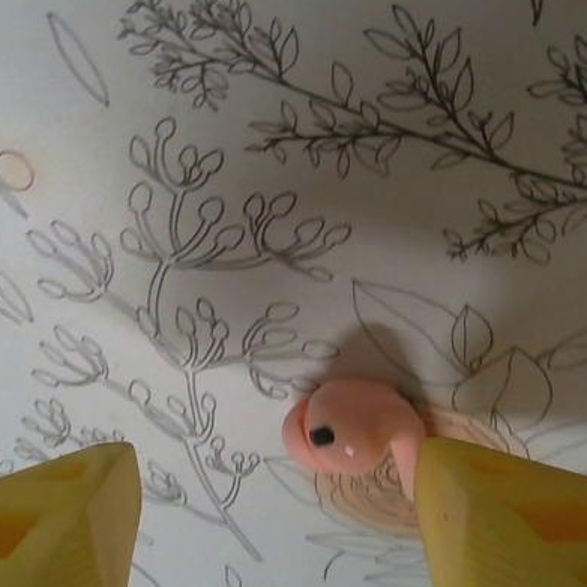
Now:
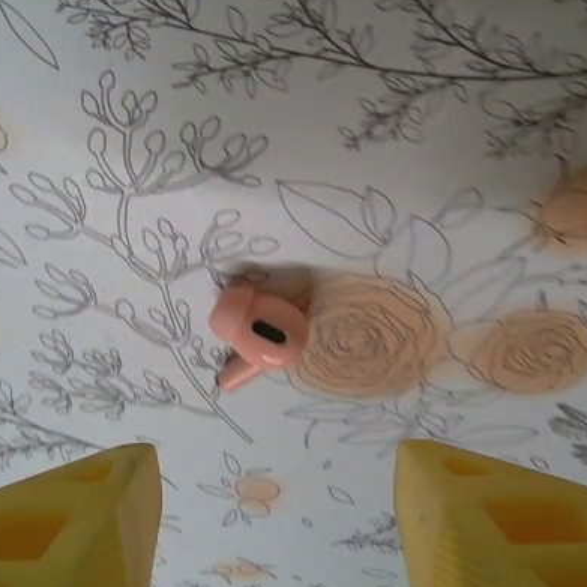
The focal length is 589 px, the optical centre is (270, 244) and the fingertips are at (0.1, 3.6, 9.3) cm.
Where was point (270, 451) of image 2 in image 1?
[281, 574]
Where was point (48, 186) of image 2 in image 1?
[73, 240]
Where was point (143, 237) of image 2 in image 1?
[176, 316]
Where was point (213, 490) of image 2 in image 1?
out of view
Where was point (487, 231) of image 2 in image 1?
out of view
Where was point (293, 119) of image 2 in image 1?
[389, 211]
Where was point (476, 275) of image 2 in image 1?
[578, 428]
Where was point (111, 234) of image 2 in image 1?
[139, 306]
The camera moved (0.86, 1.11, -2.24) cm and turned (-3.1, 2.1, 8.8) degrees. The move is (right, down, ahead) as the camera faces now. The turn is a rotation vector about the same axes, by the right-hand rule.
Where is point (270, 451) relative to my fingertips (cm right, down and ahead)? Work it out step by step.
In image 1: (281, 574)
Lens distortion: small
Without the rotation = (281, 574) rotated by (3.1, -2.1, -8.8) degrees = (306, 529)
Parallax in y = 529 − 451 = 78 px
Pixels from centre = 529 − 244 = 285 px
Depth = (focal length × move down − pixels from centre × move ahead) ÷ parallax = (589 × 1.11 − 285 × (-2.24)) ÷ 78 = (653.79 − (-638.4)) ÷ 78 = 1292.19 ÷ 78 = 16.6 cm
Right of the camera = (x − centre x) × depth ÷ focal length = (270 − 270) × 16.6 ÷ 589 = 0.0 cm
Down from the camera = (y − centre y) × depth ÷ focal length = (451 − 244) × 16.6 ÷ 589 = 5.8 cm
From the fingertips = (right, down, depth) − fingertips = (0.0, 5.8, 16.6) − (0.1, 3.6, 9.3) = (-0.1, 2.2, 7.3) cm
Would closing now pinch that exact spot? no
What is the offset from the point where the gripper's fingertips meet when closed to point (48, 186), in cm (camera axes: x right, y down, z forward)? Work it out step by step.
In image 1: (73, 240)
Lens distortion: small
Without the rotation = (73, 240) rotated by (3.1, -2.1, -8.8) degrees = (48, 240)
Parallax in y = 240 − 186 = 54 px
Pixels from centre = 240 − 244 = -4 px
Depth = (focal length × move down − pixels from centre × move ahead) ÷ parallax = (589 × 1.11 − (-4) × (-2.24)) ÷ 54 = (653.79 − 8.96) ÷ 54 = 644.83 ÷ 54 = 11.9 cm
Right of the camera = (x − centre x) × depth ÷ focal length = (48 − 270) × 11.9 ÷ 589 = -4.5 cm
Down from the camera = (y − centre y) × depth ÷ focal length = (186 − 244) × 11.9 ÷ 589 = -1.2 cm
From the fingertips = (right, down, depth) − fingertips = (-4.5, -1.2, 11.9) − (0.1, 3.6, 9.3) = (-4.6, -4.8, 2.6) cm
Would closing now pinch that exact spot? no
